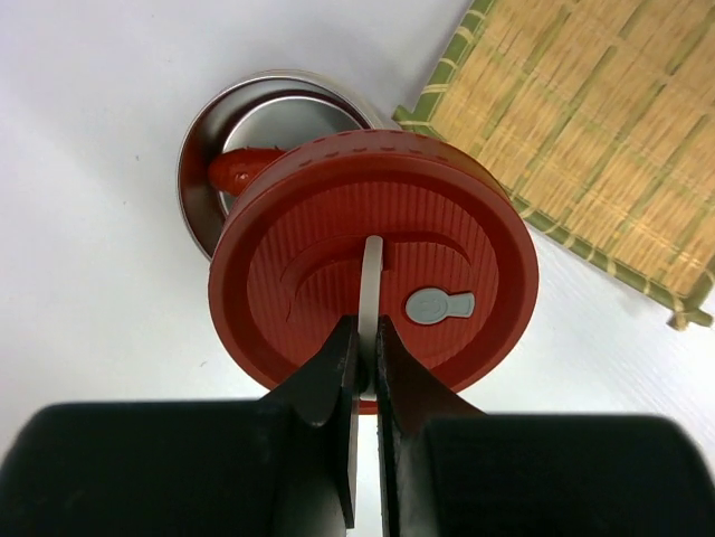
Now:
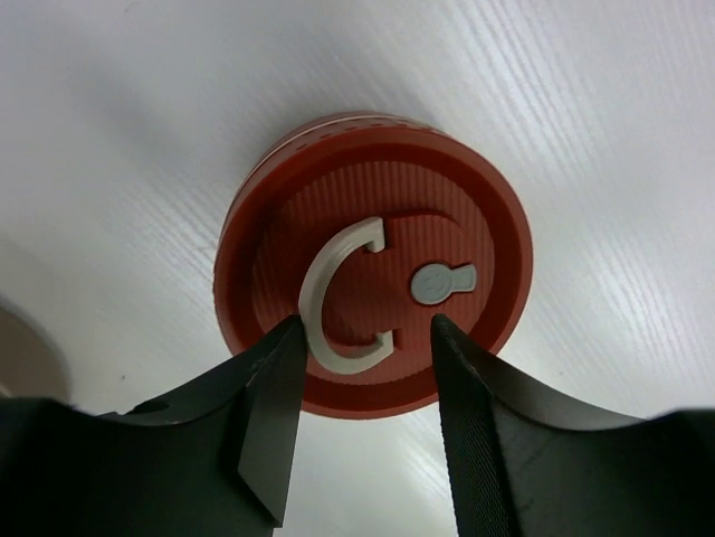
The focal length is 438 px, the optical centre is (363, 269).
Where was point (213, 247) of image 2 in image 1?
hidden
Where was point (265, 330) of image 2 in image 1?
on the gripper
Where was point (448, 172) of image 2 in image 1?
moved
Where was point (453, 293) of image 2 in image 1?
moved
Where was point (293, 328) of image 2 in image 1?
on the gripper
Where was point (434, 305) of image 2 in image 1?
moved
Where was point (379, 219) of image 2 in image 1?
moved
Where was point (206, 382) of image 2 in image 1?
on the gripper
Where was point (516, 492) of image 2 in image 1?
on the gripper
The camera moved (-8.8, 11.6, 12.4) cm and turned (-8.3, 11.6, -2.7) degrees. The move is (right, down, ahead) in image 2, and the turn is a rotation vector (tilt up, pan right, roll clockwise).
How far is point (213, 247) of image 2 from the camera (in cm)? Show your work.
In image 1: hidden, so can't triangulate
Depth ≈ 20.4 cm
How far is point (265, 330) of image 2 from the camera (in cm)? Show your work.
In image 1: it moves with the camera, so can't triangulate
Depth ≈ 15.8 cm
